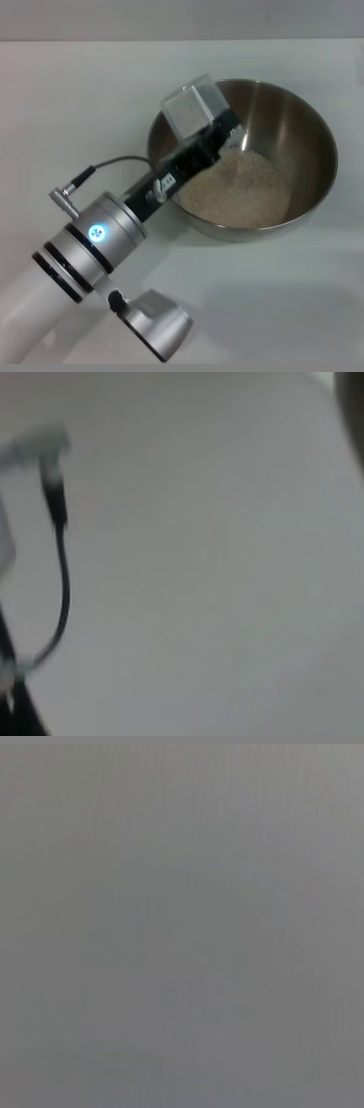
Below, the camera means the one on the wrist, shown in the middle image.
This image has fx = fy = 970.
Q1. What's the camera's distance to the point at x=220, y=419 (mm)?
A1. 753 mm

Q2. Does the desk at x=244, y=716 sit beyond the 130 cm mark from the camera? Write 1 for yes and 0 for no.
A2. 0

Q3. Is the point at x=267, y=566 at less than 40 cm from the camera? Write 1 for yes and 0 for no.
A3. 0

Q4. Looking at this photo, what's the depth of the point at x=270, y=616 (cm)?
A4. 70 cm

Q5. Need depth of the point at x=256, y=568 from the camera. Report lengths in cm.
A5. 71 cm

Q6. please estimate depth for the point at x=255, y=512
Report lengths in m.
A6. 0.73 m

